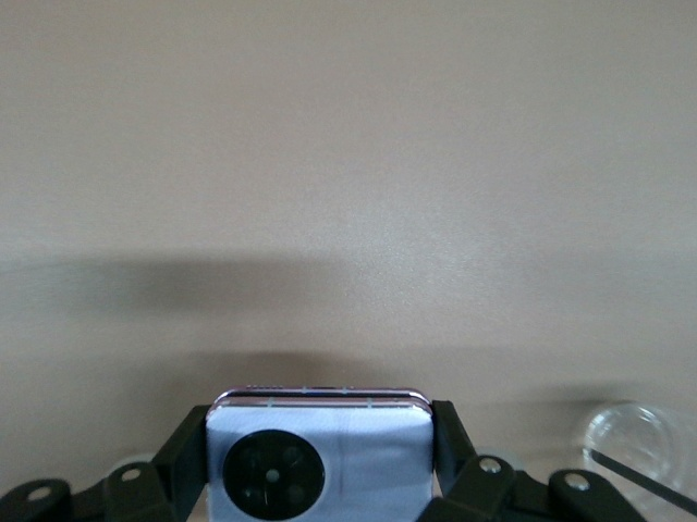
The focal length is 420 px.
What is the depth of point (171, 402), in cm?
22.6
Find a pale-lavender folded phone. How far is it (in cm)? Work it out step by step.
Pixel: (316, 458)
Opposite edges: (208, 454), (432, 454)
Size in pixels = 432 - 208 = 224 px
Actual size: about 7.0 cm
Depth = focal length * actual size / size in pixels = 420 * 7.0 / 224 = 13.1 cm
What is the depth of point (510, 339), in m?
0.245
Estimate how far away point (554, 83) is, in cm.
25.3
